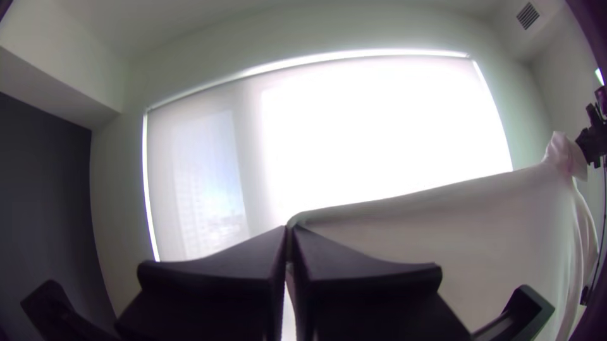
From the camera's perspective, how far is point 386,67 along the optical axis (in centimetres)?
86.2

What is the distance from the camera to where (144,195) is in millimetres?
965

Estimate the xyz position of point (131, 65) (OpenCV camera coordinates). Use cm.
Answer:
(-103.0, -72.2, 102.6)

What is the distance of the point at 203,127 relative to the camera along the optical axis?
951mm

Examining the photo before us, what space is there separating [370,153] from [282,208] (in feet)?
1.392

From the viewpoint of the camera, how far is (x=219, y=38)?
3.146ft

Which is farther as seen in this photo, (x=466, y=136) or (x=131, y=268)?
(x=131, y=268)

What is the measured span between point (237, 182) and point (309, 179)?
303mm

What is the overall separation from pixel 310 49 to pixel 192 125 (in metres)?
0.665

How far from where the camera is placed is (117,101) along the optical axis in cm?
96.9

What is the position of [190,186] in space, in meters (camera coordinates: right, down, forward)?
(-0.453, 0.054, 0.936)

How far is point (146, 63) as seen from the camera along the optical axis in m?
1.016

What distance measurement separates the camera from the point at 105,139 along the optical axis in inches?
40.50

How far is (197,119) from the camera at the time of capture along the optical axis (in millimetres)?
960

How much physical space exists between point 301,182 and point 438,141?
65.0cm

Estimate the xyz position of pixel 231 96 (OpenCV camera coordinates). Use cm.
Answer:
(-26.2, -36.3, 94.6)

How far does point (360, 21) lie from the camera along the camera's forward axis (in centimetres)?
87.9

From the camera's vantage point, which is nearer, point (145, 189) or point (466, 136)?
point (466, 136)

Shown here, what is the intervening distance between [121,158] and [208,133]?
2.020 ft

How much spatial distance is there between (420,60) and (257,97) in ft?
2.764
